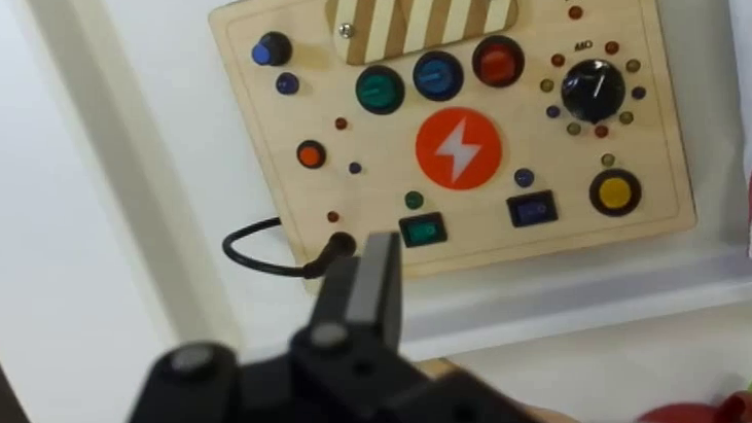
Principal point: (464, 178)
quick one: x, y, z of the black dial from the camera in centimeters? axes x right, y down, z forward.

[5.6, -3.5, 31.3]

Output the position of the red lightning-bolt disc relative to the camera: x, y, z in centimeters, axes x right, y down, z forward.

[0.0, -1.2, 34.4]

